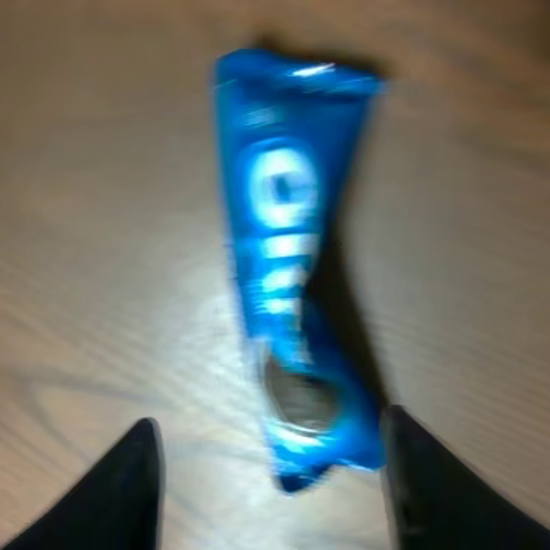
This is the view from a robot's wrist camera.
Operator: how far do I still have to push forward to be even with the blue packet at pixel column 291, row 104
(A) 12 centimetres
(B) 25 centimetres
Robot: (A) 12 centimetres
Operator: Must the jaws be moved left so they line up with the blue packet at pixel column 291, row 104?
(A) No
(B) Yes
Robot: (A) No
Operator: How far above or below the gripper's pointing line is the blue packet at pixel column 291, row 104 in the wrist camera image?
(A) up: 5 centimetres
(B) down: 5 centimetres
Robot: (A) up: 5 centimetres
